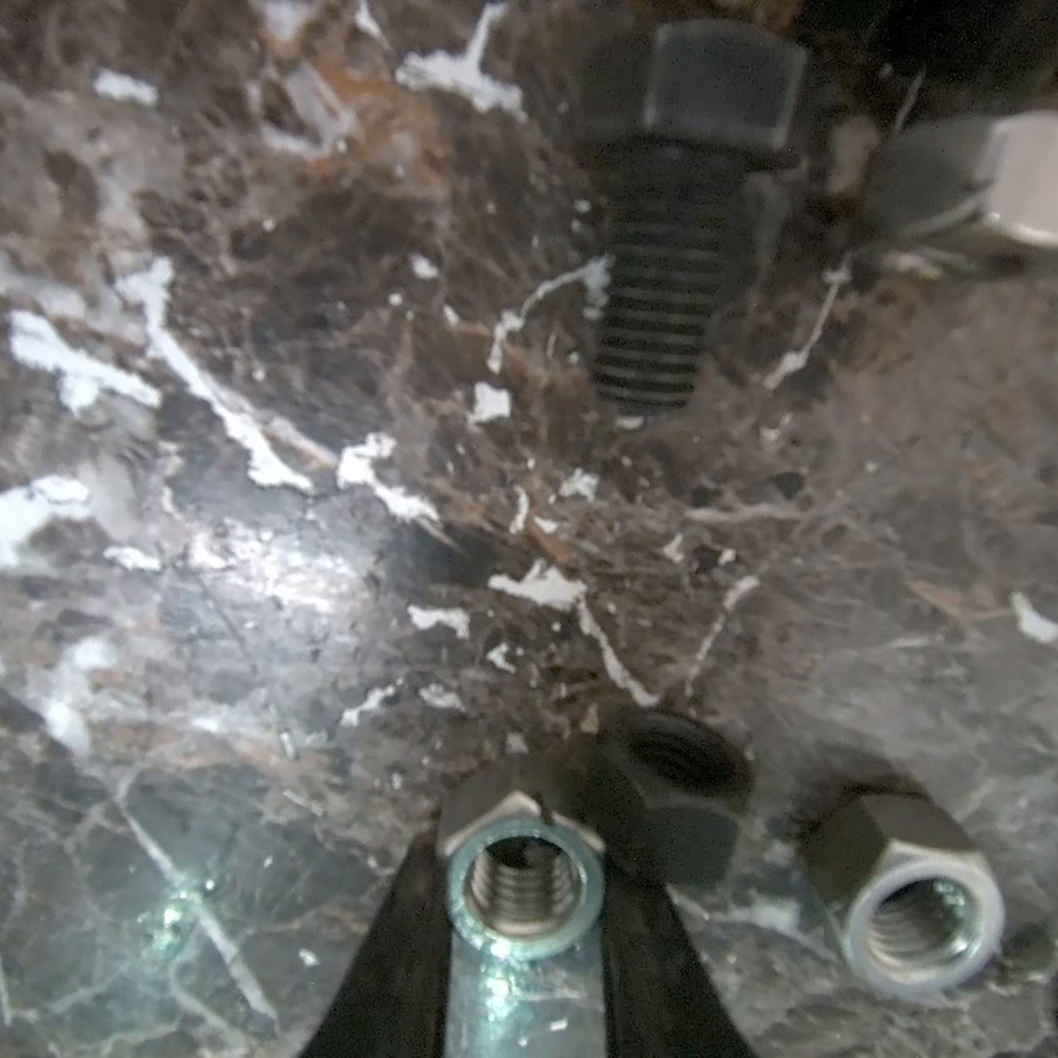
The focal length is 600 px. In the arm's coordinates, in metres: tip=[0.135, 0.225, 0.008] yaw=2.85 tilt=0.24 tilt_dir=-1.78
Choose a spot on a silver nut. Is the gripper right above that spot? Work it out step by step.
Silver nut: pixel (523, 893)
Where the gripper would land: (529, 864)
Error right in the image ≈ -0.001 m
Error up in the image ≈ 0.001 m
Image right, in the arm's axes = (cos(yaw), sin(yaw)) = (cos(2.85), sin(2.85)) = (-0.958, 0.287)
Image up, in the arm's axes = (-sin(yaw), cos(yaw)) = (-0.287, -0.958)
Move = error right · image right + error up · image up = -0.001 · (-0.958, 0.287) + 0.001 · (-0.287, -0.958) = (0.001, -0.001) m
Goal = tip + move = (0.135, 0.225) + (0.001, -0.001) = (0.136, 0.224) m
Distance to move = √(0.001² + (-0.001)²) = 0.001 m
Lined up (within 0.02 m)? 0.001 < 0.02, so yes
